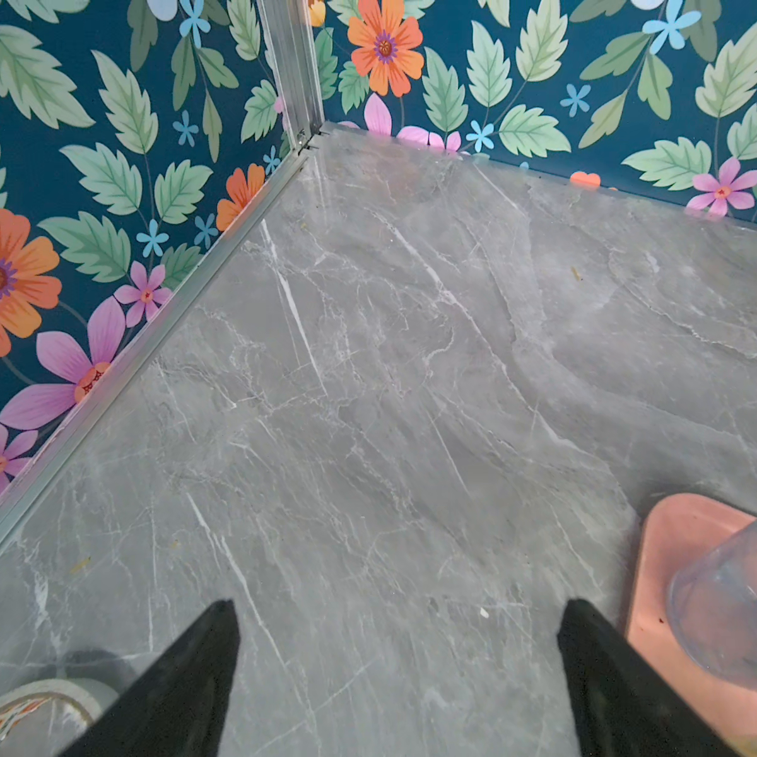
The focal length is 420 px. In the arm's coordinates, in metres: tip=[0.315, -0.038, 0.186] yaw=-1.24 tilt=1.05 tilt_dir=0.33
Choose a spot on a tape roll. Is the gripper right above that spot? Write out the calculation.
Tape roll: at (22, 708)
Going straight down, the gripper lands at: (396, 662)
Gap right in the picture ~ -0.199 m
Gap up in the picture ~ -0.018 m
Picture right, in the arm's axes = (cos(yaw), sin(yaw)) = (cos(-1.24), sin(-1.24)) = (0.325, -0.946)
Picture up, in the arm's axes = (-sin(yaw), cos(yaw)) = (0.946, 0.325)
Move = gap right * picture right + gap up * picture up = -0.199 * (0.325, -0.946) + (-0.018) * (0.946, 0.325) = (-0.082, 0.182) m
Goal = tip + move = (0.315, -0.038) + (-0.082, 0.182) = (0.233, 0.144) m
Length of the move = sqrt((-0.082)**2 + 0.182**2) = 0.200 m
Lined up (within 0.02 m)? 0.200 >= 0.02, so no
